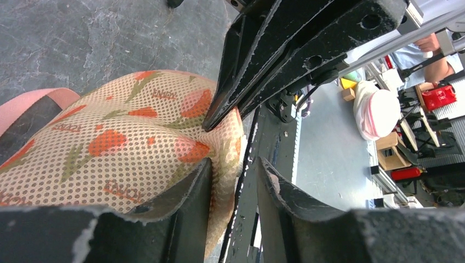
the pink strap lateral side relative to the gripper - left
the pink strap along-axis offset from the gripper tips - 68 millimetres
